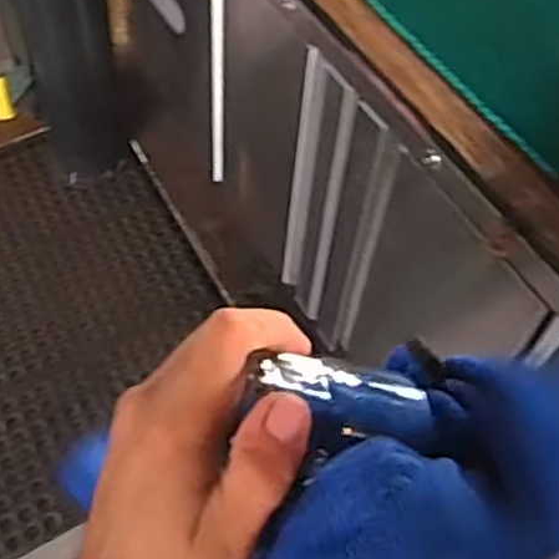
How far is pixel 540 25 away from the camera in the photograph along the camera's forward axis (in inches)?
30.94

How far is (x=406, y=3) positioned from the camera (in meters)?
0.827

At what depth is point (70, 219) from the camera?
6.088 ft

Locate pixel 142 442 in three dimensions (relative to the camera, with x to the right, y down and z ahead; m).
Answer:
(-0.054, 0.062, 0.316)

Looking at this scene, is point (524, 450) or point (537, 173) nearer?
point (524, 450)

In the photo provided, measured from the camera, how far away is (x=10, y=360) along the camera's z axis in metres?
1.678

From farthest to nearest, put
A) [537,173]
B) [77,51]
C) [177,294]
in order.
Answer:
[177,294] → [77,51] → [537,173]

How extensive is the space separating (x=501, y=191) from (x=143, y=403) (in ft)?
1.742

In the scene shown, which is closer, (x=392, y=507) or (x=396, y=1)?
(x=392, y=507)

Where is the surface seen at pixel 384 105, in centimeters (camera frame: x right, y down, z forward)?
(12.8, -21.4, 93.8)

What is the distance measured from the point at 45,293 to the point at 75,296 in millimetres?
68

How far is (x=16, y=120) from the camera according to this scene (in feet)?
6.407

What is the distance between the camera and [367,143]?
1.057 meters

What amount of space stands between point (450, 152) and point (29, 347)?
1160mm

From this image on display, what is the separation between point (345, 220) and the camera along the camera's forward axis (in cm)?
122.8

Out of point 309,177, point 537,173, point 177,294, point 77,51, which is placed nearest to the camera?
point 537,173

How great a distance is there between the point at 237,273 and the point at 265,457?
1.491 m

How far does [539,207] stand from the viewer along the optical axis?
0.728 meters

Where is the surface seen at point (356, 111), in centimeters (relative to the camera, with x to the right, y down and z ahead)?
(10.4, -22.7, 103.0)

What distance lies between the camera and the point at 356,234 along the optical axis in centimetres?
122.6

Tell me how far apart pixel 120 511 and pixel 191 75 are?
4.377 ft

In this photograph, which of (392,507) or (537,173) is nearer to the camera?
(392,507)

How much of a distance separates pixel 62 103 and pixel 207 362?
59.57 inches
